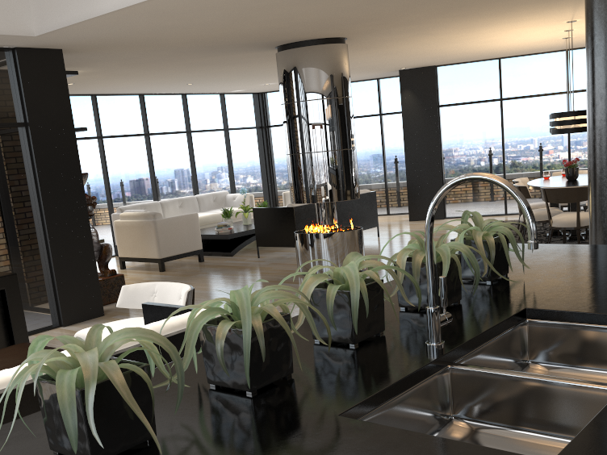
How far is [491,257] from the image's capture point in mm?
2318

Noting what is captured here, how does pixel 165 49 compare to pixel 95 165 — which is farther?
pixel 95 165

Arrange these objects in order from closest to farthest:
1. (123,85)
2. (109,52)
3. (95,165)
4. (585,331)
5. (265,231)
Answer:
1. (585,331)
2. (109,52)
3. (265,231)
4. (123,85)
5. (95,165)

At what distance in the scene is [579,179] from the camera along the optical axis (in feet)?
31.9

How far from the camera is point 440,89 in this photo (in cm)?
1296

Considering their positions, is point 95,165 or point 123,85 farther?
point 95,165

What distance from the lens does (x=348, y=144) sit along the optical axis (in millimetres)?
8421

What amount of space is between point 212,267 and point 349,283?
8570 millimetres

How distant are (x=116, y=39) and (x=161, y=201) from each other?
6.09 metres

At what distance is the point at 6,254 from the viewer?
22.7 feet

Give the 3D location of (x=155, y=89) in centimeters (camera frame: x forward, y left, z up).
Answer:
(1248, 253, 233)

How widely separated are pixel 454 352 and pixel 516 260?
117 cm

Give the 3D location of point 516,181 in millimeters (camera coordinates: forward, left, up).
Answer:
(10164, -3026, 656)

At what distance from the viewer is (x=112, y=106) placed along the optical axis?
12.5 m

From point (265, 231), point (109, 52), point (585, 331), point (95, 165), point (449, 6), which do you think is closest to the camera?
point (585, 331)

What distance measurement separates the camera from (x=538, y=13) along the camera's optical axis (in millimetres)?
7898

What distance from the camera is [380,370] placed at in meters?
1.58

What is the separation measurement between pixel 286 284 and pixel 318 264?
504 mm

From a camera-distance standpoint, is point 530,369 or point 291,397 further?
point 530,369

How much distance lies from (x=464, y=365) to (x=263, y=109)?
13.9 m

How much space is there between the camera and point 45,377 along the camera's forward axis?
1292 mm

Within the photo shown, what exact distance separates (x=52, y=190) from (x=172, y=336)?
4311mm

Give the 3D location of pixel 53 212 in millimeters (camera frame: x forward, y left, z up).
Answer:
(7194, 2486, 142)
